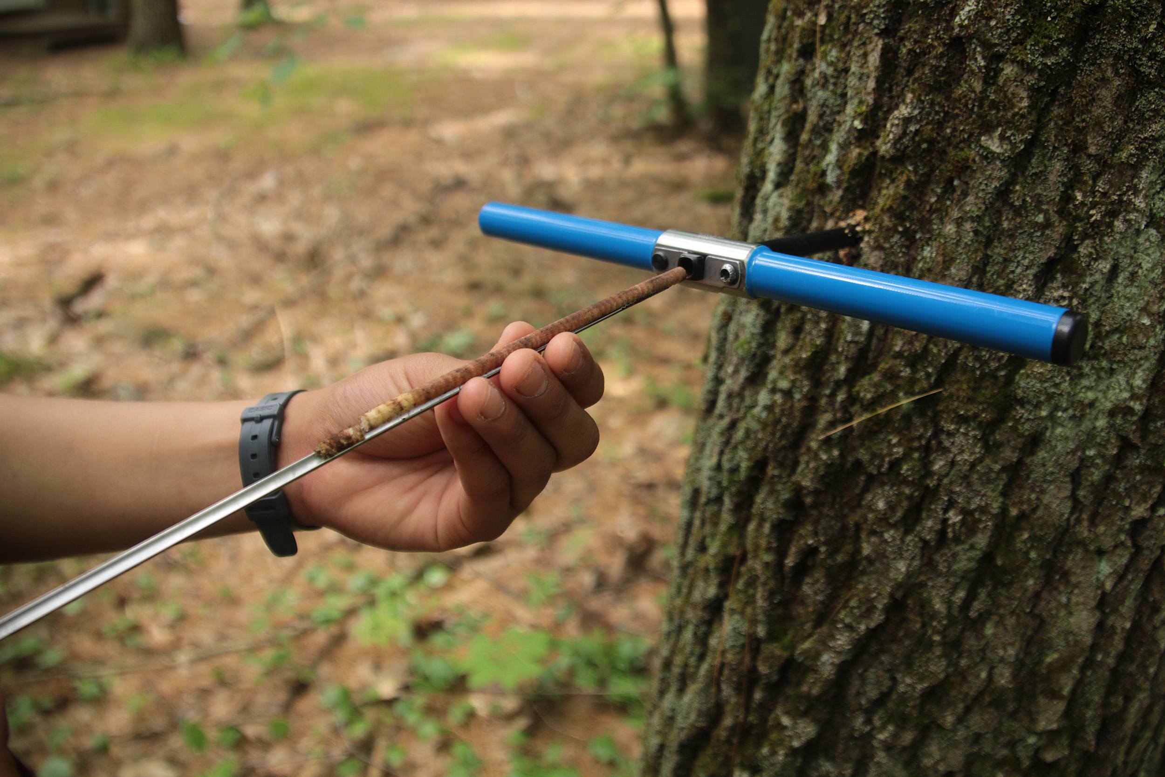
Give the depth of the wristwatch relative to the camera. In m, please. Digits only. 0.367
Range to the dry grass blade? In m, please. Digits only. 0.326
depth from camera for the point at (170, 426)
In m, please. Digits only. 0.388
